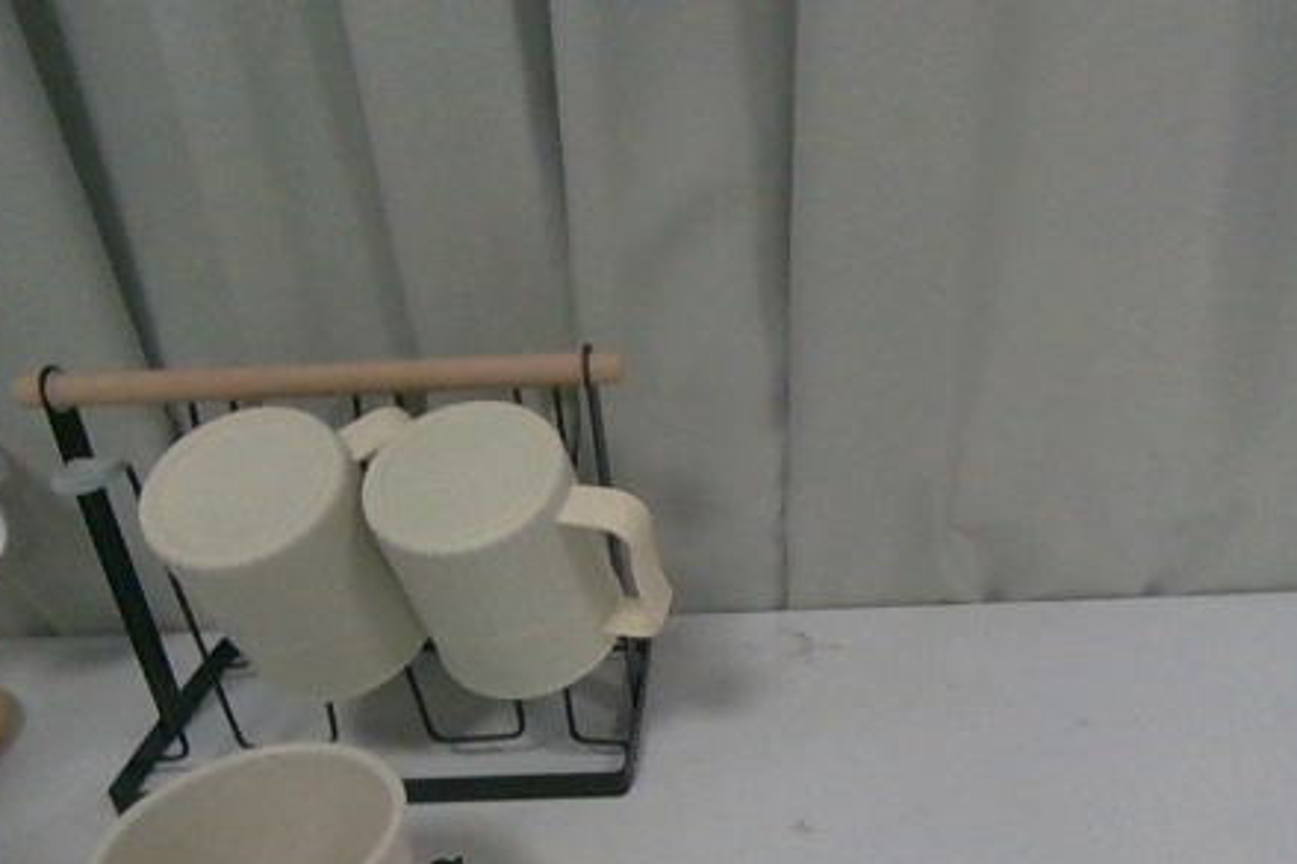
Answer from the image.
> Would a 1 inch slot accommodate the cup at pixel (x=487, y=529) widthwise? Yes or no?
no
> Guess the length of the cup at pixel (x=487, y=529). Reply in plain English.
The maximum extent of the cup at pixel (x=487, y=529) is roughly 4.6 inches.
